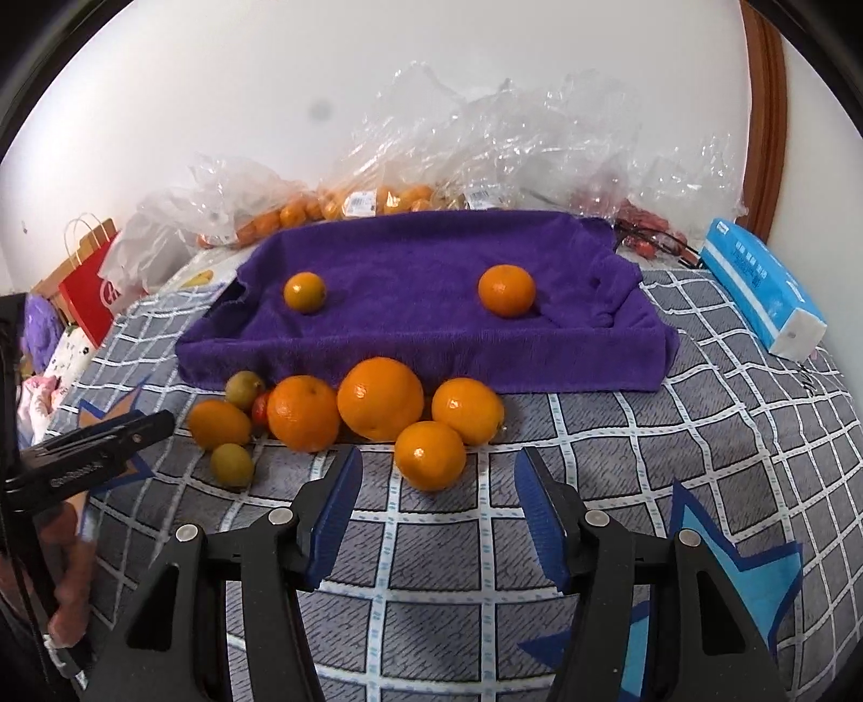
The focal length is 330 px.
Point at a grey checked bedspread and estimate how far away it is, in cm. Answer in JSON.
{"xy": [426, 605], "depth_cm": 10.6}
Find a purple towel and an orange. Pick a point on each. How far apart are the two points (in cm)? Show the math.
Purple towel: pixel (403, 276), depth ≈ 28.4 cm
Orange: pixel (382, 393), depth ≈ 15.1 cm
Difference in the image plane ≈ 9.2 cm
Depth difference = 28.4 − 15.1 = 13.3 cm
Total distance = √(difference in the image plane² + depth difference²) = √(9.2² + 13.3²) = 16.2 cm
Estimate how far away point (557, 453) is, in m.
0.155
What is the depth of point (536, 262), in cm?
28.8
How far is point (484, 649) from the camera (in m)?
0.090
